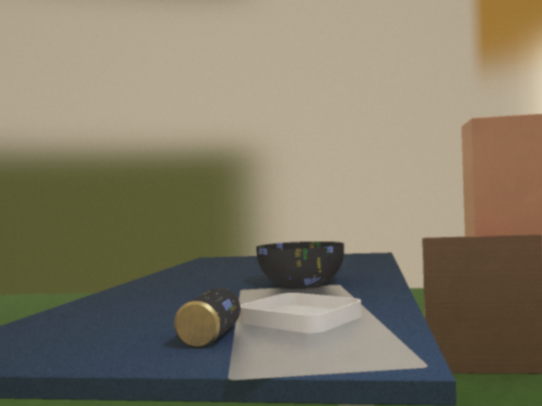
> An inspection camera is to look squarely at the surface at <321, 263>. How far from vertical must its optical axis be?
74°
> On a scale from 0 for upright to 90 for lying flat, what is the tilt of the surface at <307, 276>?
37°
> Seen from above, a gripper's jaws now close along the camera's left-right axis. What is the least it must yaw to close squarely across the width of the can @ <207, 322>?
11°
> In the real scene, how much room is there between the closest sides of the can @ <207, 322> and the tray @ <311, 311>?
1 inch
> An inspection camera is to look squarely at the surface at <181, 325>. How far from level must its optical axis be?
0°
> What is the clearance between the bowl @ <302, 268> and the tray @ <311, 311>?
6 inches
